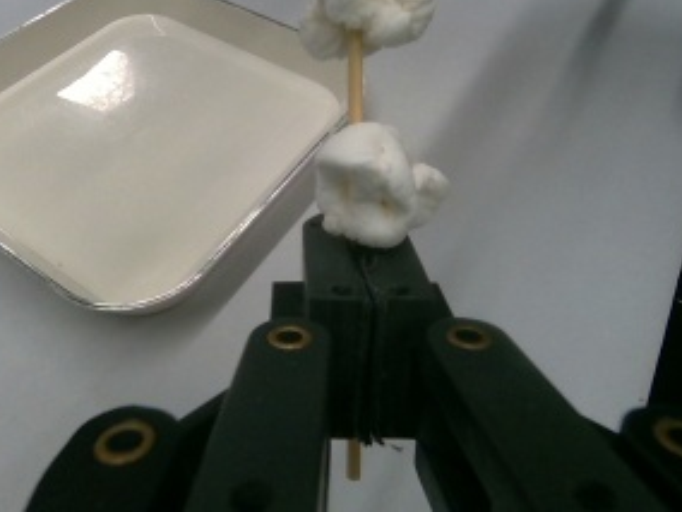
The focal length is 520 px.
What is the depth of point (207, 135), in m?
0.218
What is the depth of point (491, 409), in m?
0.058
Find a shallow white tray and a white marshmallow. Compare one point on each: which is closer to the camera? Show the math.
Shallow white tray: pixel (109, 140), depth: about 21.5 cm
White marshmallow: pixel (383, 193), depth: about 9.2 cm
Comparison: 9.2 < 21.5
Answer: white marshmallow
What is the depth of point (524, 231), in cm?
19.4
